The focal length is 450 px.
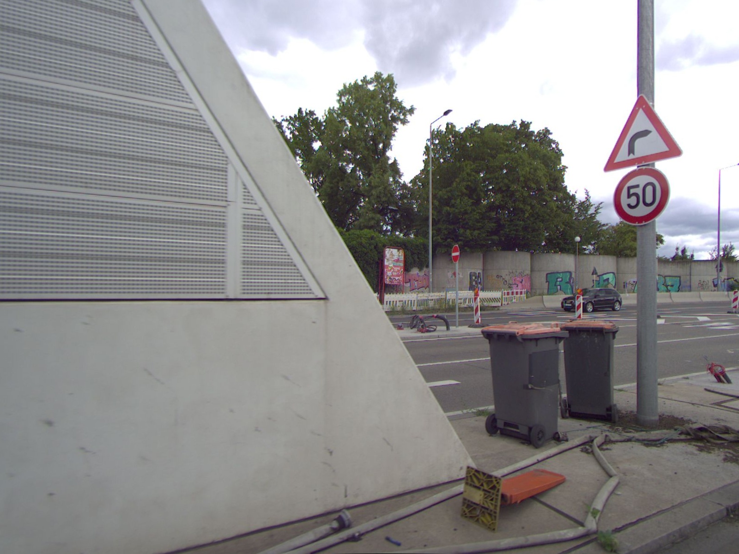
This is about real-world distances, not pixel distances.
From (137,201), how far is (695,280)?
54320 millimetres

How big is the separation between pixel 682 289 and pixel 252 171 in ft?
143

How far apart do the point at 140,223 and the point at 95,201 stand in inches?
8.5

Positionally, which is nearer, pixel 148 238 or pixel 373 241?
pixel 148 238

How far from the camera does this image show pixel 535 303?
30.1 meters

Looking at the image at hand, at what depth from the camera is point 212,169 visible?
259 centimetres

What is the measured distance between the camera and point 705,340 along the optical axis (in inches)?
488

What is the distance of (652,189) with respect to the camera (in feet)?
14.9

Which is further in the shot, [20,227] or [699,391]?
[699,391]

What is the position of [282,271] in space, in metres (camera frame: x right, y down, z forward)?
(-0.51, -0.03, 2.75)

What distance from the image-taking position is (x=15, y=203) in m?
2.19

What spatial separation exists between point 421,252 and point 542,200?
11.2m

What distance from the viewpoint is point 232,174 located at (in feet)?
8.61

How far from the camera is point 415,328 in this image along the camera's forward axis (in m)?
14.5

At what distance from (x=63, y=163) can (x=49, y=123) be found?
185 mm

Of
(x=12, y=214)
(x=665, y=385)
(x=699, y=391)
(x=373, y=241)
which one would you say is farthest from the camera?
(x=373, y=241)

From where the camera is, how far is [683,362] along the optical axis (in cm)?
898

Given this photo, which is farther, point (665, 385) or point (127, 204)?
point (665, 385)

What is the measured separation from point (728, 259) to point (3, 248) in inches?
2326

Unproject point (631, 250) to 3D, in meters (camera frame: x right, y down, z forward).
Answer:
(26.88, -2.63, 45.43)

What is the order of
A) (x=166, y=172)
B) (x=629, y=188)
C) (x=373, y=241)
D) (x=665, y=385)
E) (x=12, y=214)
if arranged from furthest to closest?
1. (x=373, y=241)
2. (x=665, y=385)
3. (x=629, y=188)
4. (x=166, y=172)
5. (x=12, y=214)

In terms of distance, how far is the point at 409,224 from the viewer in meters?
44.0

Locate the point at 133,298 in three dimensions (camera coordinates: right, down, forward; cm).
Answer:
(-122, 11, 243)
